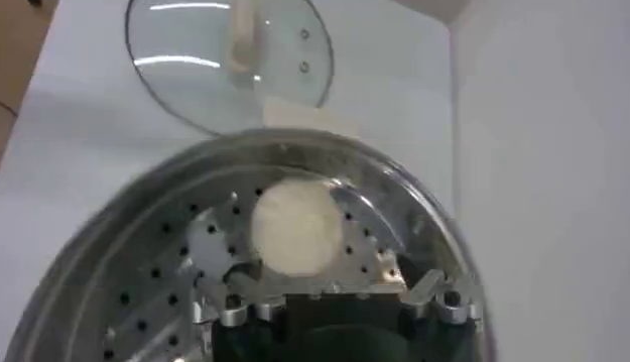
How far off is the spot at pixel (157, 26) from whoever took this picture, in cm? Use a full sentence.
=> In this image, the depth of the spot at pixel (157, 26) is roughly 44.8 centimeters.
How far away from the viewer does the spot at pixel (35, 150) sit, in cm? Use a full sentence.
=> In camera coordinates, the spot at pixel (35, 150) has a depth of 36.6 centimeters.
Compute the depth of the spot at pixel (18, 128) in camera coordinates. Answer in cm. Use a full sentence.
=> Seen from the camera, the spot at pixel (18, 128) lies at a depth of 36.7 centimeters.
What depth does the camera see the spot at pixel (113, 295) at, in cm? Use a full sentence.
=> Seen from the camera, the spot at pixel (113, 295) lies at a depth of 22.2 centimeters.
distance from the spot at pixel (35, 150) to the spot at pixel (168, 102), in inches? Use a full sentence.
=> The spot at pixel (35, 150) and the spot at pixel (168, 102) sit about 6.1 inches from each other.
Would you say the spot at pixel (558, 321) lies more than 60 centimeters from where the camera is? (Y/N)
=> N
